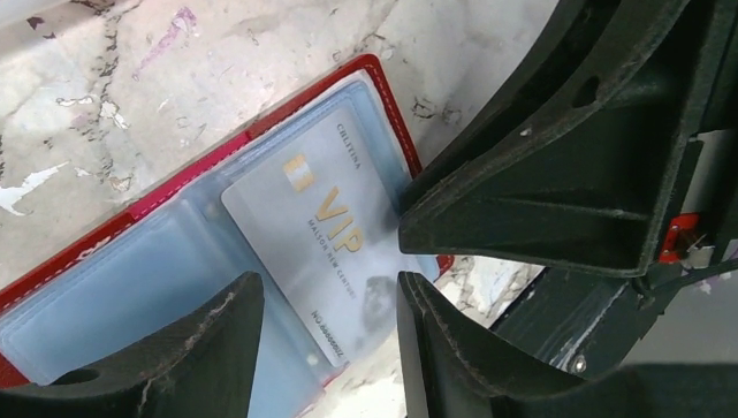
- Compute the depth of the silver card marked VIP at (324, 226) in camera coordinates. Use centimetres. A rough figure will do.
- about 18 centimetres
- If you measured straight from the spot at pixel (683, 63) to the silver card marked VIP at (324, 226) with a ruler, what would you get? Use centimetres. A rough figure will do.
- about 12 centimetres
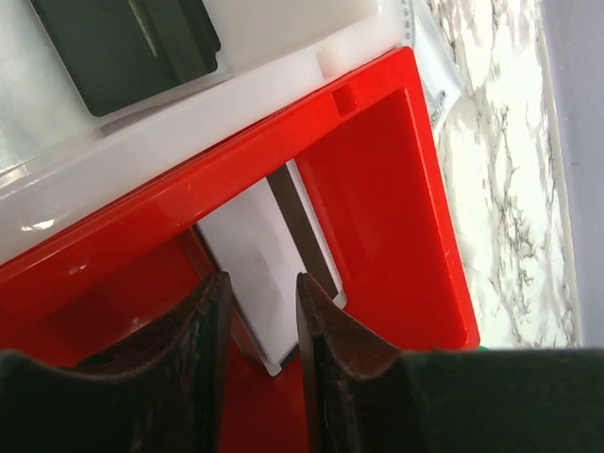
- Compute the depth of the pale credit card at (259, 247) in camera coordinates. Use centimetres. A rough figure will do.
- about 16 centimetres
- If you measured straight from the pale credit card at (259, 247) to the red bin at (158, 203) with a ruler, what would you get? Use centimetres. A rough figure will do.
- about 9 centimetres
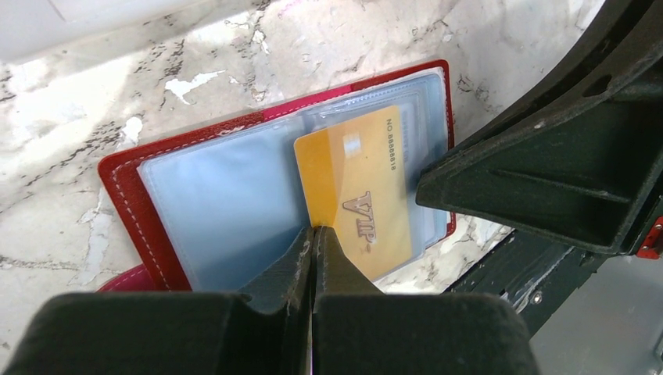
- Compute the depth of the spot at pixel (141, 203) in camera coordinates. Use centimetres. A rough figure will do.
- about 12 centimetres
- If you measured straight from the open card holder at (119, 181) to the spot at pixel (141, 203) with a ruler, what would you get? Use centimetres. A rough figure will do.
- about 1 centimetre
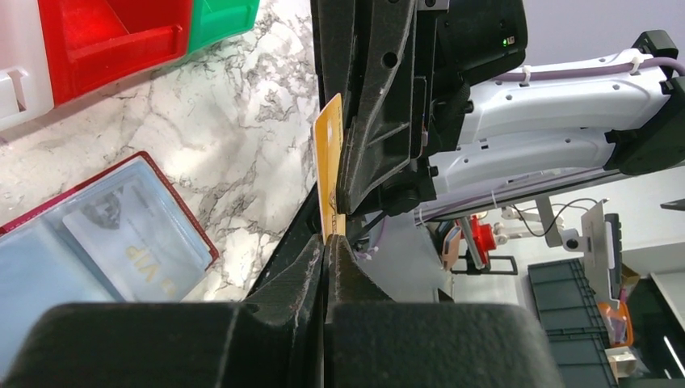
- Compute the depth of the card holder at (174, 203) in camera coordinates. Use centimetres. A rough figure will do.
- about 27 centimetres
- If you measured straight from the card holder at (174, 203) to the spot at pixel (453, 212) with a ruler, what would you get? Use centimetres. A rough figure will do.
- about 67 centimetres
